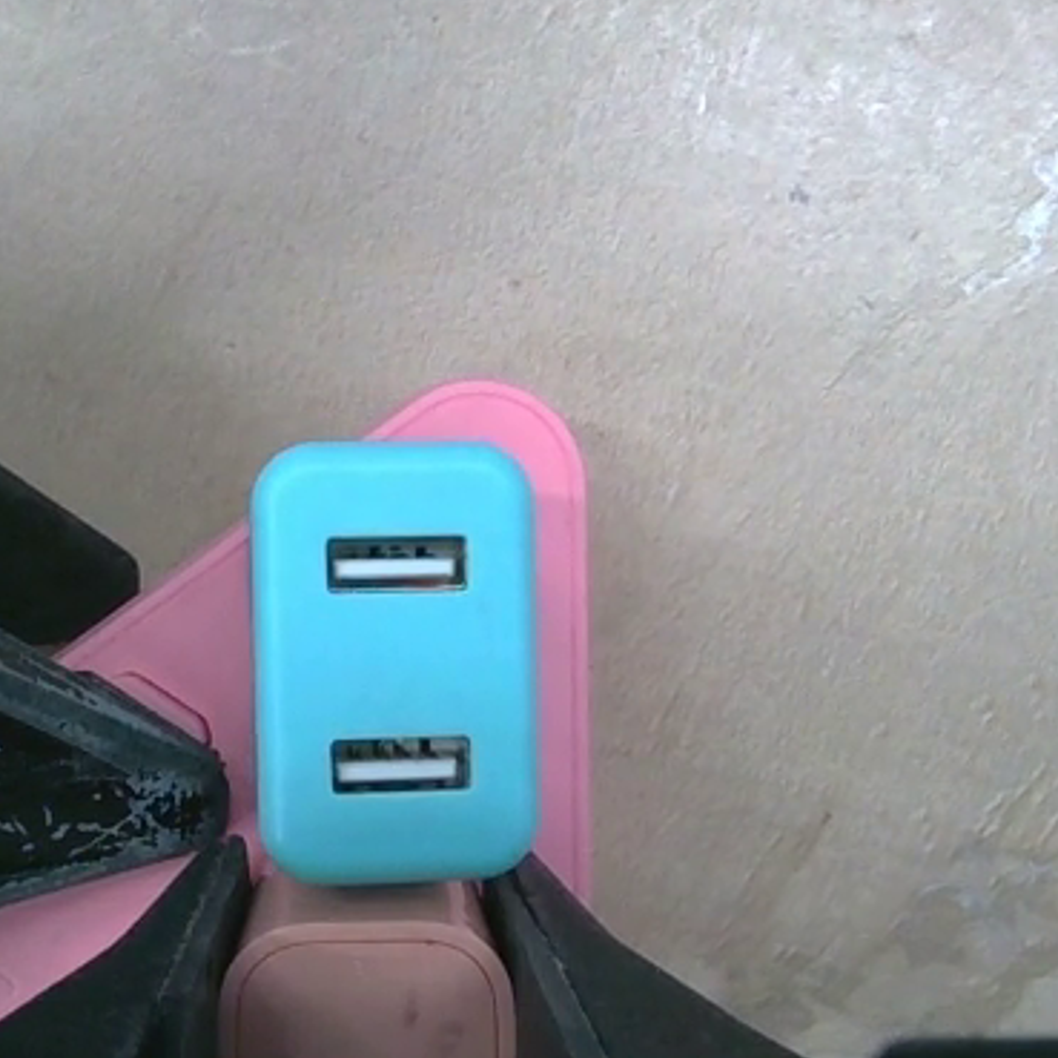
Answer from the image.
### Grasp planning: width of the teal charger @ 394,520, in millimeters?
25

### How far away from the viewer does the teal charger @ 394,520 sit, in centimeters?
10.9

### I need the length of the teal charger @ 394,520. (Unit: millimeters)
39

